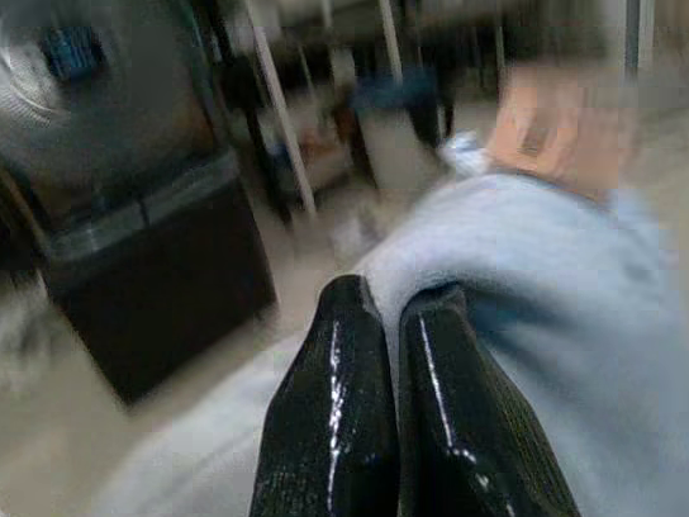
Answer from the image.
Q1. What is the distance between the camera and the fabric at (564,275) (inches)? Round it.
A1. 4 in.

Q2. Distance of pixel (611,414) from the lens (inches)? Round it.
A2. 4 in.

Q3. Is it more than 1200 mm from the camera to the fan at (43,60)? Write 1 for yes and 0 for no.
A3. 0

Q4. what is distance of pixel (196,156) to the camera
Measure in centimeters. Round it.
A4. 100 cm.

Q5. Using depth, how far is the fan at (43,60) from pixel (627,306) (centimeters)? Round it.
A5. 93 cm.

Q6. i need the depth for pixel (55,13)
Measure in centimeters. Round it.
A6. 80 cm.

